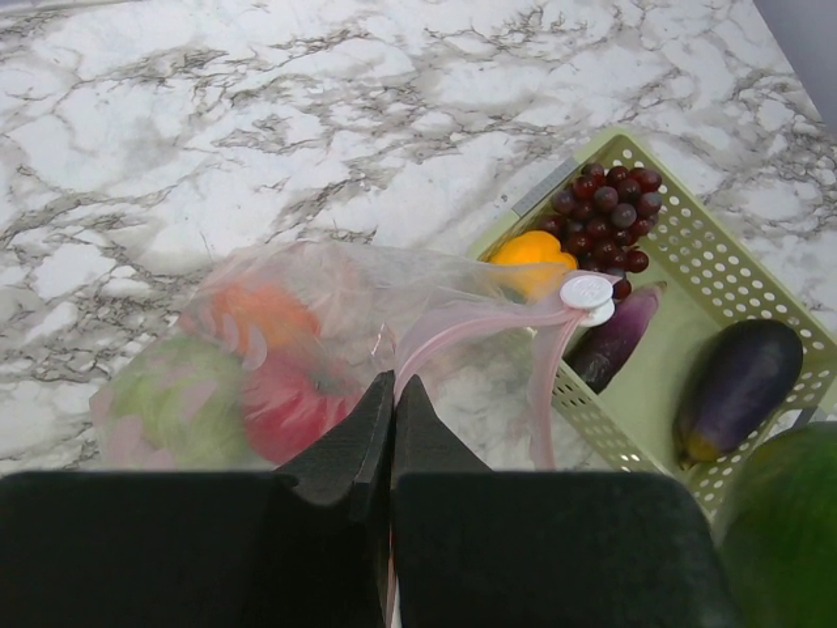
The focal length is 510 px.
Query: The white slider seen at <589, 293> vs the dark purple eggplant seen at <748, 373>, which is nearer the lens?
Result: It looks like the white slider is nearer.
